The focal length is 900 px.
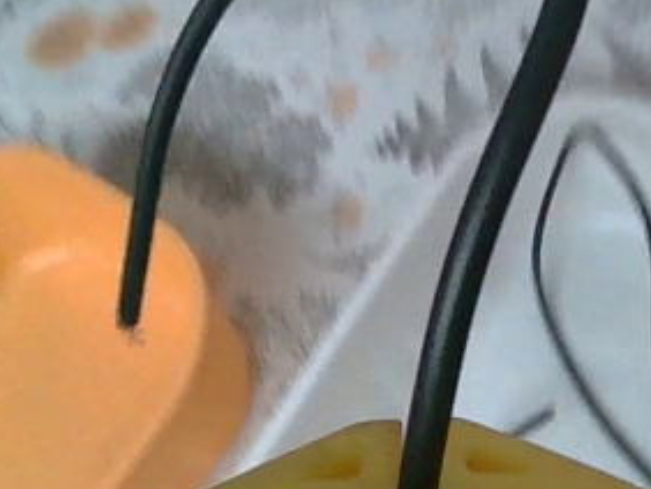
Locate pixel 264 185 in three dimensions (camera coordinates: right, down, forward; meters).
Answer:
(-0.026, -0.026, 0.394)

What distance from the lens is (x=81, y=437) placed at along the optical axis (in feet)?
1.191

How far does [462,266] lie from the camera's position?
77mm

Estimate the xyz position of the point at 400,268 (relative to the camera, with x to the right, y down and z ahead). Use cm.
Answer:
(2.4, 0.7, 28.4)

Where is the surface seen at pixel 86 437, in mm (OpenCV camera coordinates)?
(-90, 72, 362)

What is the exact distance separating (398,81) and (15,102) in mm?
209

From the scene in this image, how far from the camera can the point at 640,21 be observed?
0.366m

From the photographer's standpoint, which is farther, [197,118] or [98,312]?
[197,118]

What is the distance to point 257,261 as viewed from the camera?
37.8 cm

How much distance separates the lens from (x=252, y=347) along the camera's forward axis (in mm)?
360

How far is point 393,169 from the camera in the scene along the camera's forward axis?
37.5cm

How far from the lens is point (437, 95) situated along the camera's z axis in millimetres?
385

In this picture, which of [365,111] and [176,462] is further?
[365,111]

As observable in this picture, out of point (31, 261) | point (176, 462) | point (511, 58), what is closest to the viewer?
point (176, 462)

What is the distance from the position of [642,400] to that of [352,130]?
167 mm

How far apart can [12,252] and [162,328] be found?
0.082 m

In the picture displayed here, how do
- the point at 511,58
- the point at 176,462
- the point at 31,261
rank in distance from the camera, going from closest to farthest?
the point at 176,462 → the point at 511,58 → the point at 31,261

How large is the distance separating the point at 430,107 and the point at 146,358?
155 mm

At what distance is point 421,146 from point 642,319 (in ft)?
0.388

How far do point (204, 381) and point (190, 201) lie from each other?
0.407ft

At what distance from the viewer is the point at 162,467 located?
29.8cm

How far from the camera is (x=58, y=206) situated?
371 millimetres
